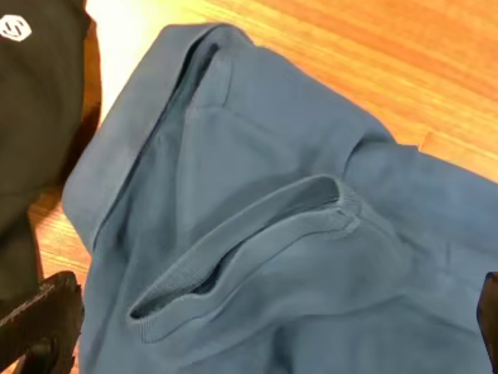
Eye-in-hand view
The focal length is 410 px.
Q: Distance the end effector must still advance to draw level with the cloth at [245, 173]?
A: 18 cm.
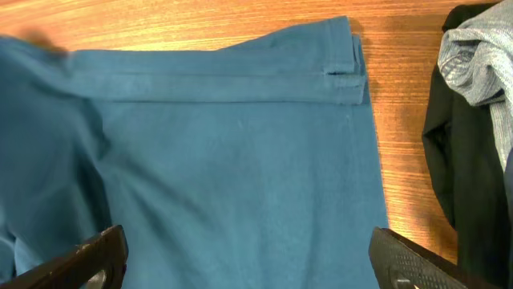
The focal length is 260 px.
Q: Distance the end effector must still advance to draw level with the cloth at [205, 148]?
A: 19 cm.
